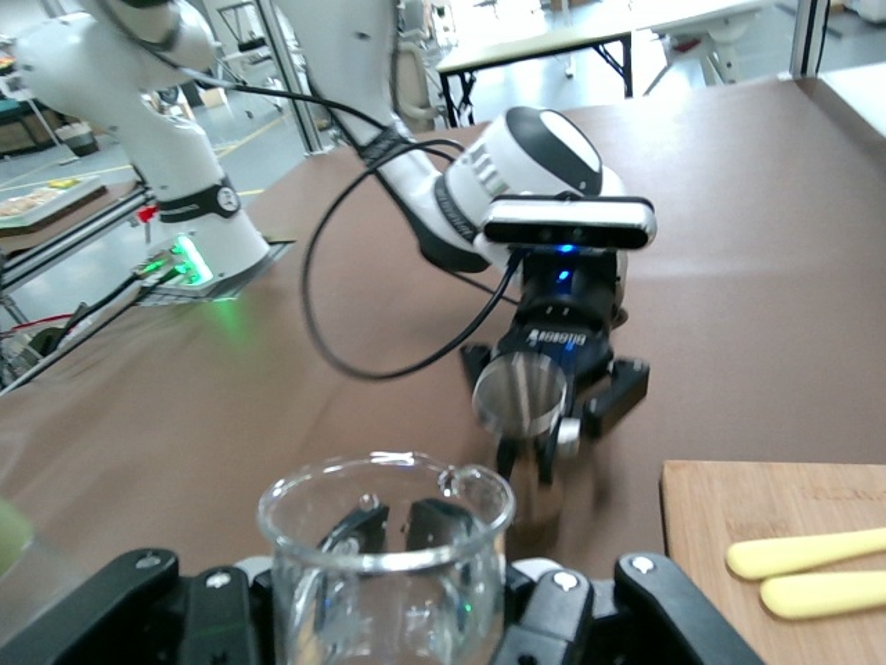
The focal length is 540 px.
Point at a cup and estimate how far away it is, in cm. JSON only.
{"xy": [385, 539], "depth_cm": 13.3}
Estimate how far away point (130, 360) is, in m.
0.740
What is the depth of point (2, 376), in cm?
79.3
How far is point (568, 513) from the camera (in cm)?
39.9
